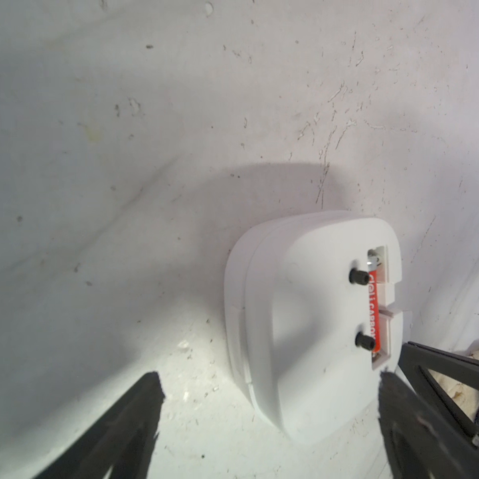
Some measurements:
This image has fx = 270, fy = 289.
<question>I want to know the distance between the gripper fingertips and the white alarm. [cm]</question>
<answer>about 2.6 cm</answer>
